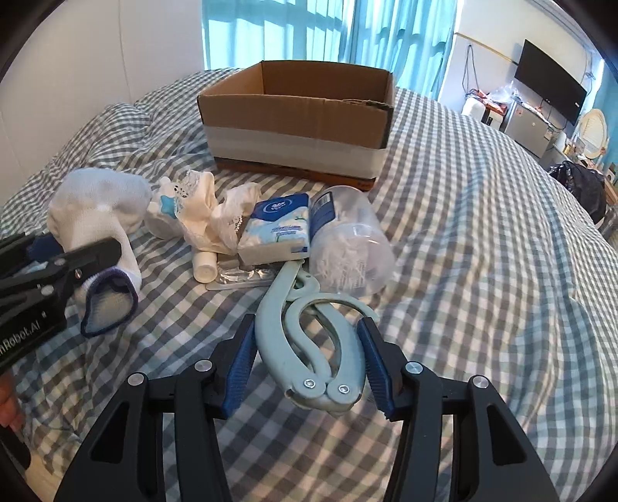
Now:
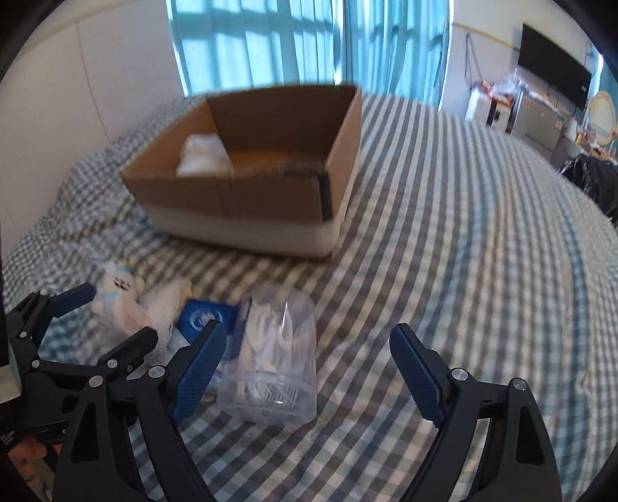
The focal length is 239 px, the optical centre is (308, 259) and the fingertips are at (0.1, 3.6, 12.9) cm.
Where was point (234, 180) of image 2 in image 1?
[326, 101]
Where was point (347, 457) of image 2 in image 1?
[413, 326]
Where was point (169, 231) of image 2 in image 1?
[227, 158]
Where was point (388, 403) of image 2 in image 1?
[434, 282]
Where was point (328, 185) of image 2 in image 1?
[391, 122]
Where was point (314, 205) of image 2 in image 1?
[379, 134]
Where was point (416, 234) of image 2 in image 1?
[432, 181]
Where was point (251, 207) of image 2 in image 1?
[330, 131]
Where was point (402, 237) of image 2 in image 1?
[422, 181]
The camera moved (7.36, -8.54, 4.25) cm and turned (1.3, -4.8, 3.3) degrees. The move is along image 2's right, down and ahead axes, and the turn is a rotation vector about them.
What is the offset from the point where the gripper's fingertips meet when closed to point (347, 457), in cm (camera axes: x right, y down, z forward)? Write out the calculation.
Match in image 1: (413, 326)
Lens distortion: too large to triangulate
Estimated depth ≈ 11.9 cm
Right of the camera ≈ 2.7 cm
Down from the camera ≈ 13.5 cm
From the fingertips = (right, down, depth) − fingertips = (2.7, 13.5, 11.9) − (0.1, 3.6, 12.9) = (2.6, 9.9, -1.0) cm
Between the fingers? no
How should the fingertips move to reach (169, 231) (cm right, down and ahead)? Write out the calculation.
Match in image 1: (227, 158)
Lens distortion: too large to triangulate
Estimated depth ≈ 24.0 cm
Right of the camera ≈ -16.0 cm
Down from the camera ≈ -3.2 cm
From the fingertips = (right, down, depth) − fingertips = (-16.0, -3.2, 24.0) − (0.1, 3.6, 12.9) = (-16.1, -6.8, 11.1) cm
Between the fingers? no
